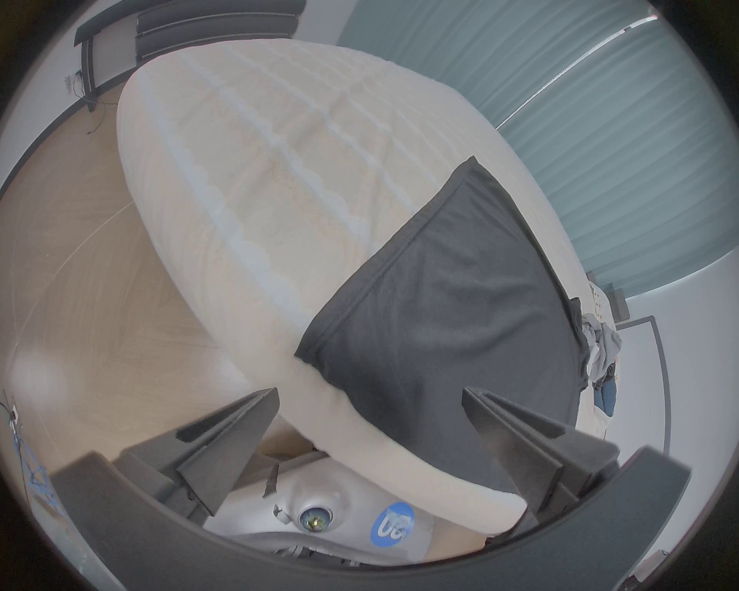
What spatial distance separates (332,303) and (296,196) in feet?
0.280

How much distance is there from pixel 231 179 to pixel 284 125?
0.286ft

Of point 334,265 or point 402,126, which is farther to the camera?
point 402,126

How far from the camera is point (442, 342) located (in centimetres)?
14.9

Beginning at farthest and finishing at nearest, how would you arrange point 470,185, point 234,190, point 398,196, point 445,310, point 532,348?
1. point 470,185
2. point 532,348
3. point 398,196
4. point 445,310
5. point 234,190

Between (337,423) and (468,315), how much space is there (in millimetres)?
141

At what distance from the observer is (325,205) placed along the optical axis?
0.473 ft

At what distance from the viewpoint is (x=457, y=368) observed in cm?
14.9

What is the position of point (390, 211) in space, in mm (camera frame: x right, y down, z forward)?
(21, -77, 173)

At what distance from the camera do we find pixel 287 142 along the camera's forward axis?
143 millimetres

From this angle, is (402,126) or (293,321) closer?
(293,321)

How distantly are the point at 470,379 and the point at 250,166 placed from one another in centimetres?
25.0

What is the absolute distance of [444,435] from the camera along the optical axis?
0.446ft

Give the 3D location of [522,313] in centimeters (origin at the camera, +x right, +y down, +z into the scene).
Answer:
(20.9, 2.3, 22.7)

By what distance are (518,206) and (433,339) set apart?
459 millimetres

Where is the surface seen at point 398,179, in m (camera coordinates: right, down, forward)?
(0.033, -0.124, 0.194)

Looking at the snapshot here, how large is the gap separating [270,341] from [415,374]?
0.326ft

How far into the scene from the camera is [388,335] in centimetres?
13.2

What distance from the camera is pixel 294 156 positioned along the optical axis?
0.470 feet

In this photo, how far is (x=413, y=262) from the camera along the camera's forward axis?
6.31 inches

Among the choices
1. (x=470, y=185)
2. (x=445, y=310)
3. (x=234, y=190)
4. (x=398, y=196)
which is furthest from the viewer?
(x=470, y=185)

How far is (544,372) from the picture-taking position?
226 mm
